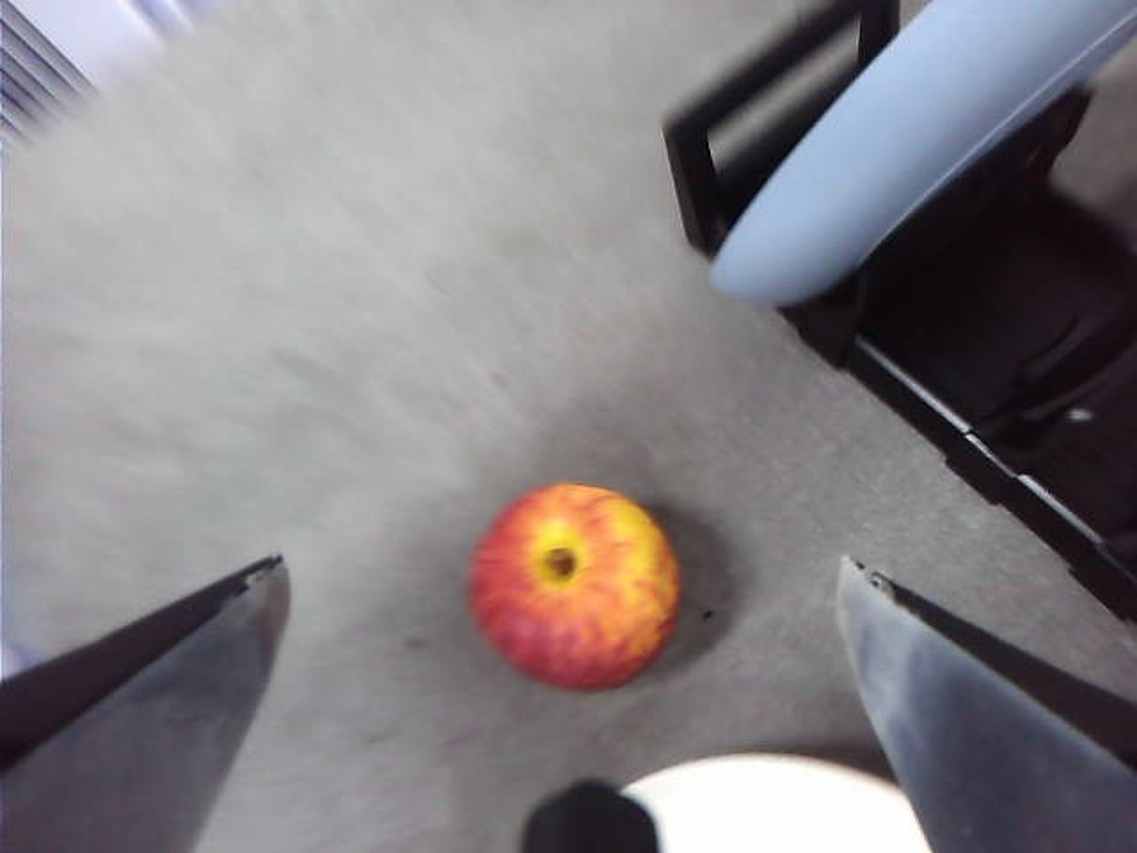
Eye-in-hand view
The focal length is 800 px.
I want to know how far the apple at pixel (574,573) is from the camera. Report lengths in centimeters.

26.3 centimeters

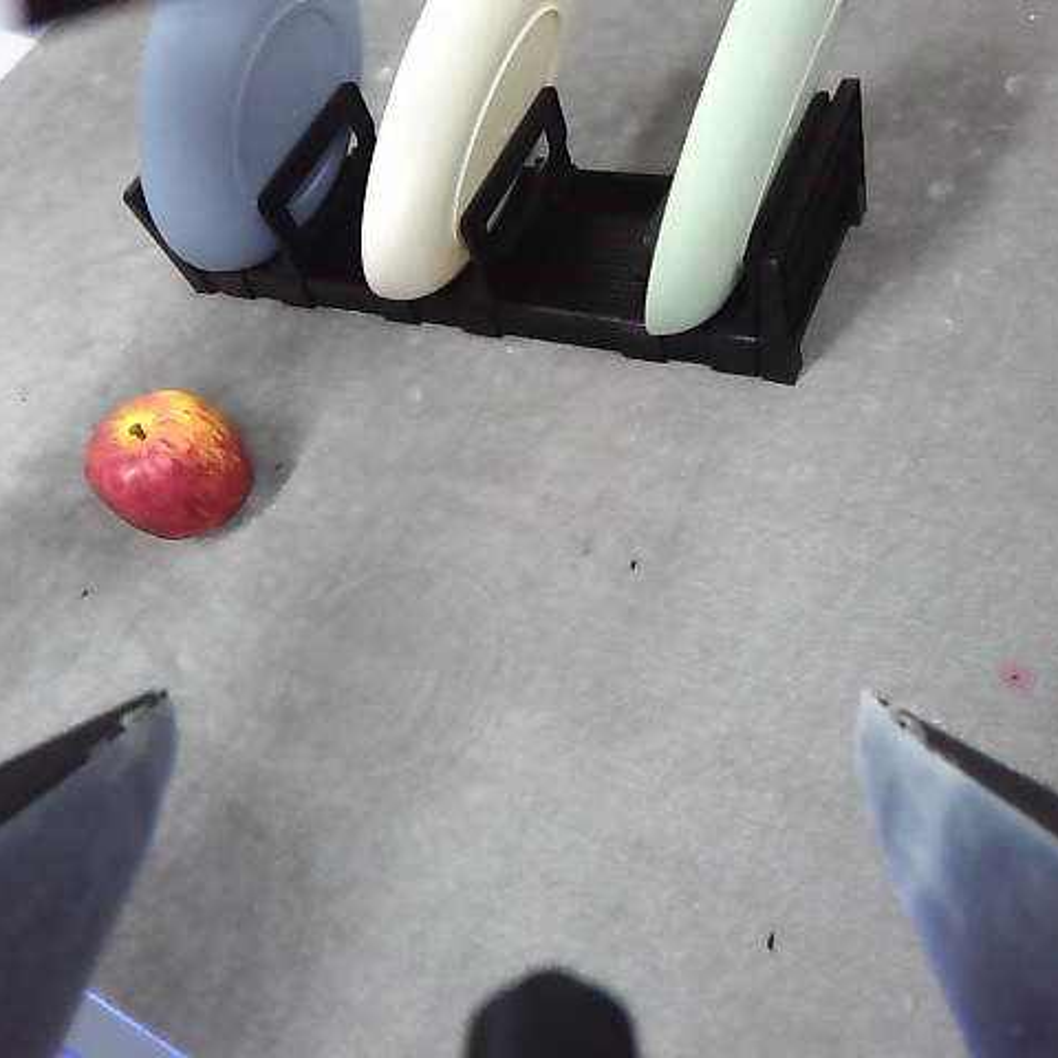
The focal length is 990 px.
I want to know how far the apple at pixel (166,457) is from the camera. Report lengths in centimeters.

48.3 centimeters

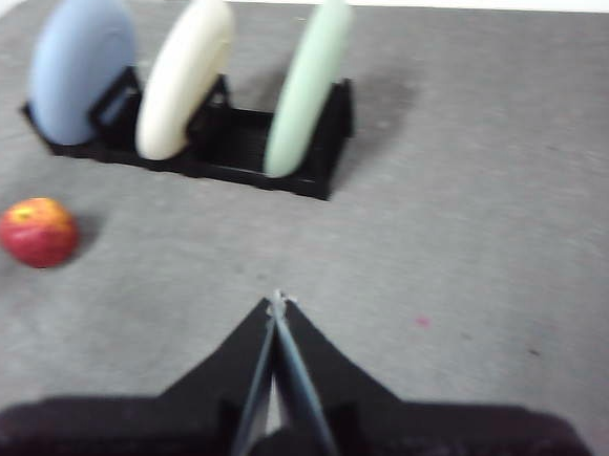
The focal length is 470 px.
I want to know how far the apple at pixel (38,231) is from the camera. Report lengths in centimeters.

48.5 centimeters

